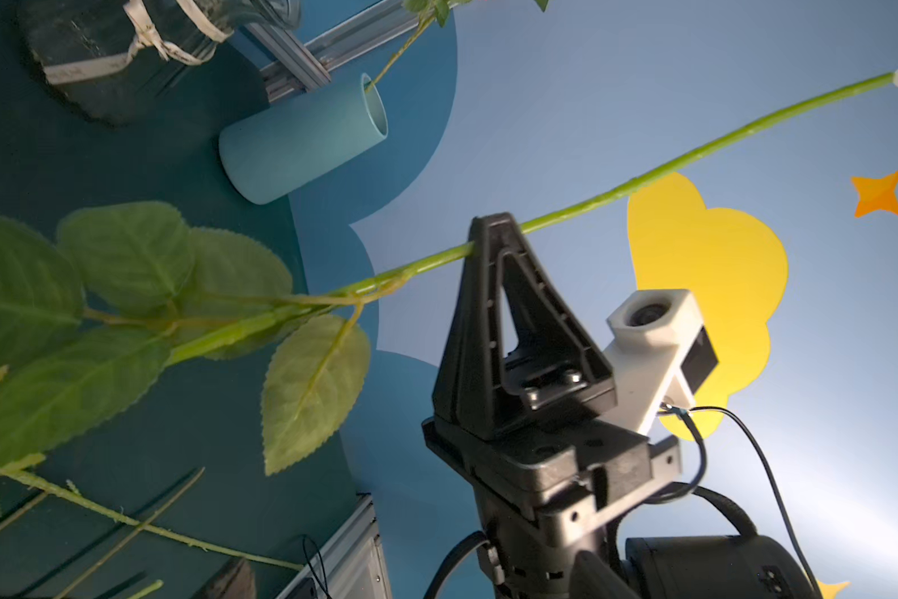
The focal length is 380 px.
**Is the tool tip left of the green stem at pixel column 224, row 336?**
No.

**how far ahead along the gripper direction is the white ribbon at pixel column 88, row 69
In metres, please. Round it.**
0.30 m.

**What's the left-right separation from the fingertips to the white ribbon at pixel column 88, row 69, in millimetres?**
Left by 254 mm.

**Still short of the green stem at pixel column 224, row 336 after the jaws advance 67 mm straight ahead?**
No.

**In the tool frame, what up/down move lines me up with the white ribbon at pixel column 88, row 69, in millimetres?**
Up by 133 mm.

